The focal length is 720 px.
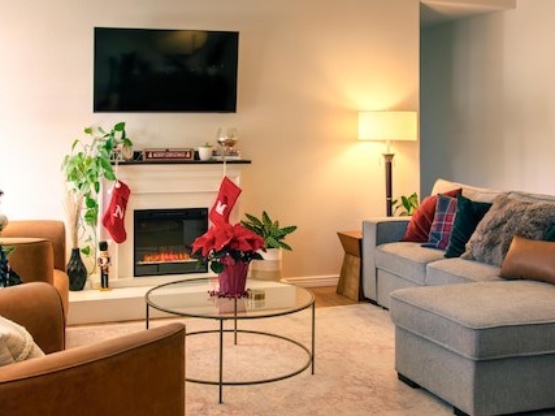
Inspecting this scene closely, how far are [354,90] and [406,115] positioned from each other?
1.80ft

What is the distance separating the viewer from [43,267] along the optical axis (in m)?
3.78

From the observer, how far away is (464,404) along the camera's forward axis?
3056mm

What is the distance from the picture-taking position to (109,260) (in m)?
5.23

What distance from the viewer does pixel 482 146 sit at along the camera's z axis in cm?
691

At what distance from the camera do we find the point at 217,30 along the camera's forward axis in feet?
18.5

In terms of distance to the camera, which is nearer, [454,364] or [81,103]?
[454,364]

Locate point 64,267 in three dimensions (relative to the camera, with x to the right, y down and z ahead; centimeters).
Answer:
(-134, 37, 453)

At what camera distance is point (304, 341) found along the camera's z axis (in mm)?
4336

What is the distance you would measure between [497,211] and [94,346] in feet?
10.1

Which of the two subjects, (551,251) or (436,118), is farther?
(436,118)

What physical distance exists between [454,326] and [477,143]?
4.23 meters

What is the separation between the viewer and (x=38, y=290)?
9.23 ft

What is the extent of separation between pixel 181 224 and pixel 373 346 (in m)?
1.99

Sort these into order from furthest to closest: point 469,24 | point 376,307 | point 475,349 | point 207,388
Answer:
point 469,24 → point 376,307 → point 207,388 → point 475,349

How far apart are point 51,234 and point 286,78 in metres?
2.38

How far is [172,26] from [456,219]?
264 cm

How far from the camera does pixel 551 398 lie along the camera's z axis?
3116 mm

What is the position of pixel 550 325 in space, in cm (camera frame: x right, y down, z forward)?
(116, 50, 307)

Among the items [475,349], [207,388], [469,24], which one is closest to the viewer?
[475,349]

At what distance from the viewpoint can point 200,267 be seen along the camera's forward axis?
219 inches

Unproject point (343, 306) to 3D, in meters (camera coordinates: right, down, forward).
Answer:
(0.48, 0.72, 5.28)

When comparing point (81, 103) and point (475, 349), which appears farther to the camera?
point (81, 103)
